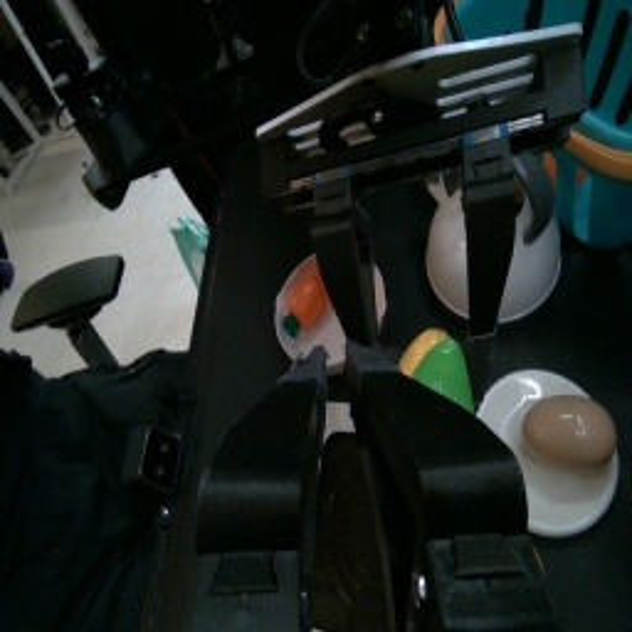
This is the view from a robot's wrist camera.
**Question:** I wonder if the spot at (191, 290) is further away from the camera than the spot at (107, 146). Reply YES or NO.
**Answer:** YES

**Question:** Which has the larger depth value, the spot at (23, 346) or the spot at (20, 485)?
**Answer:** spot at (23, 346)

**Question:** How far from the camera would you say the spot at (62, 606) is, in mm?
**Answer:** 474

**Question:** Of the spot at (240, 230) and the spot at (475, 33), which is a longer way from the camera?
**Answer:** spot at (240, 230)

